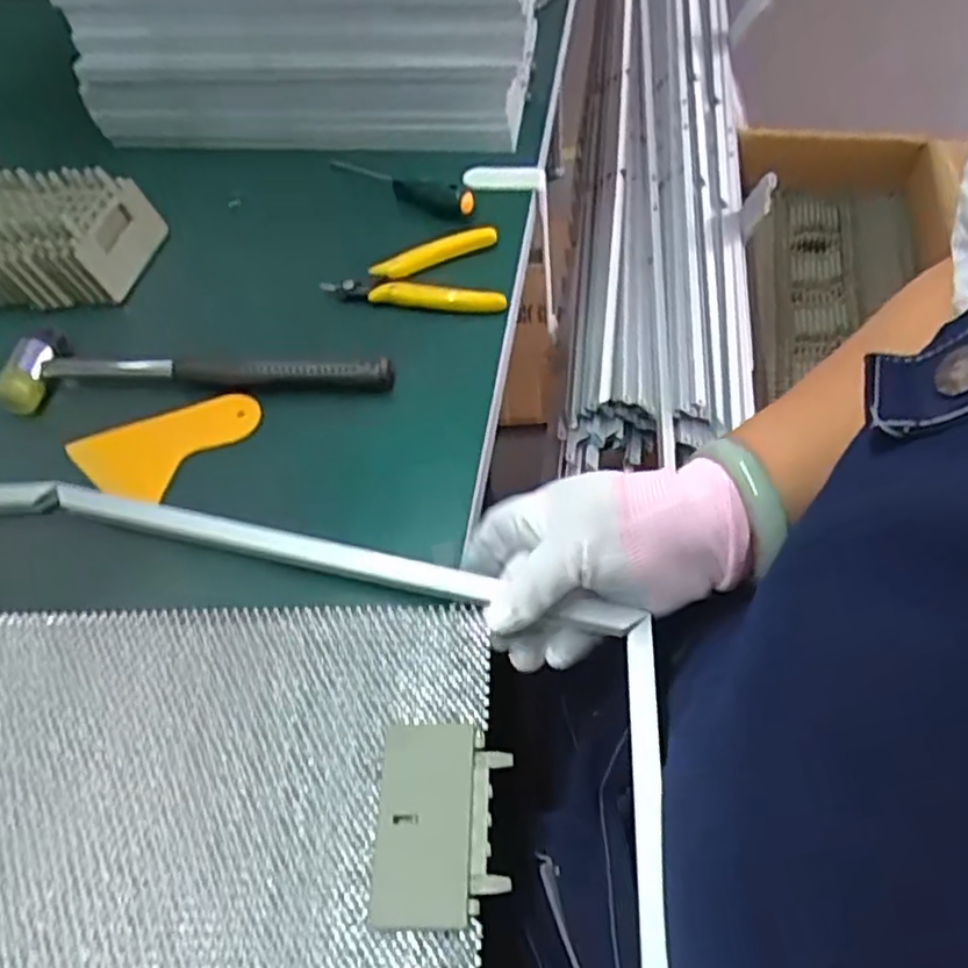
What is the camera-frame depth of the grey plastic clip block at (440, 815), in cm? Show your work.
Opposite edges: (440, 723), (440, 931)
Actual span across the line of sight ≈ 9.0 cm
Span in pixels = 931 - 723 = 208 px
Focal length ≈ 750 px
Distance from the camera = focal length × actual span / span in pixels = 750 × 9.0 / 208 = 32.5 cm
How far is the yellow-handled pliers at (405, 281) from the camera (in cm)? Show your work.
Opposite edges: (322, 286), (507, 303)
Actual span across the line of sight ≈ 12.9 cm
Span in pixels = √((507 - 322)² + (303 - 286)²) = 186 px
Distance from the camera = focal length × actual span / span in pixels = 750 × 12.9 / 186 = 52.0 cm
